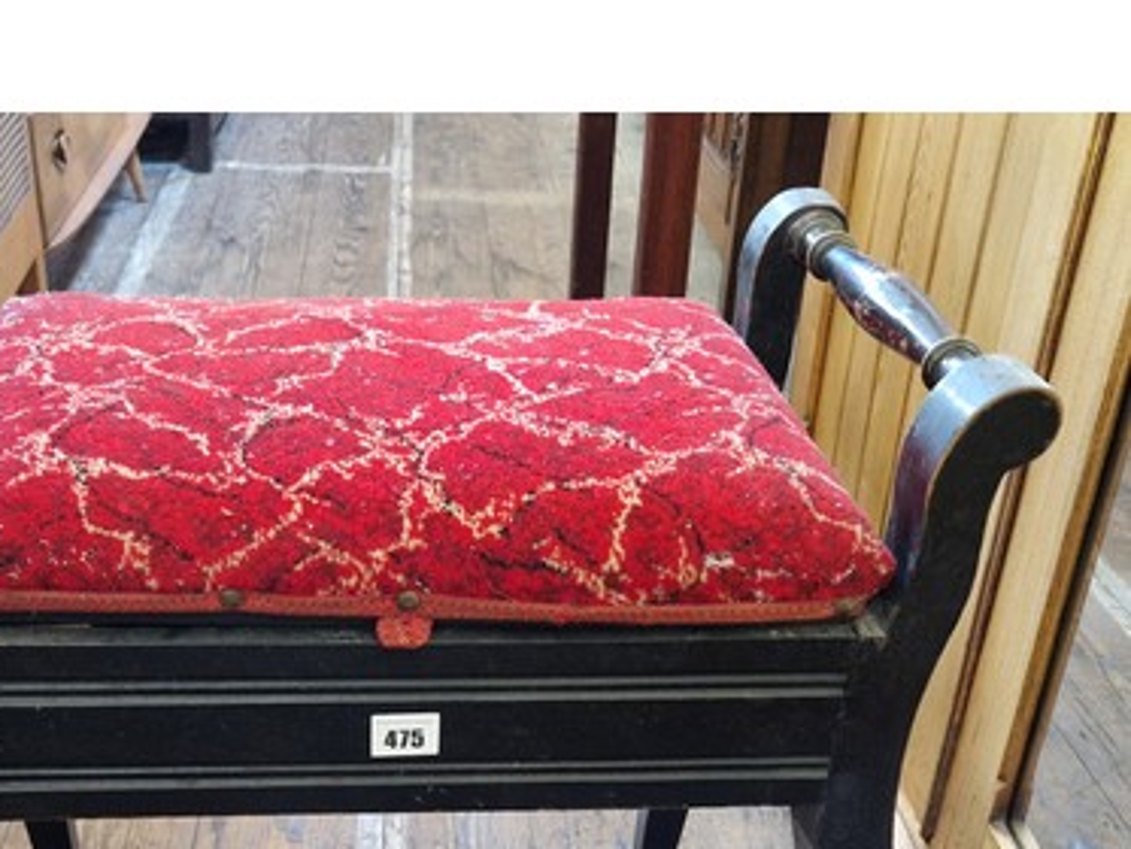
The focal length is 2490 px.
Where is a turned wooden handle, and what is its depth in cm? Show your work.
Position in the image: (883, 298)
Edges: (805, 225), (953, 365)
Size in the image = √((953 − 805)² + (365 − 225)²) = 204 px
Actual size ≈ 10.1 cm
Depth = focal length × actual size ÷ size in the image = 2490 × 10.1 ÷ 204 = 123.3 cm
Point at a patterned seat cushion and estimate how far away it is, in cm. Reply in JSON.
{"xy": [377, 468], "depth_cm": 114.1}
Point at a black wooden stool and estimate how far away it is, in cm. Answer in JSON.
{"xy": [374, 607], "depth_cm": 112.8}
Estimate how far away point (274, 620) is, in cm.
113.7
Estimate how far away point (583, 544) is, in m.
1.122
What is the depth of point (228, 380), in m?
1.220
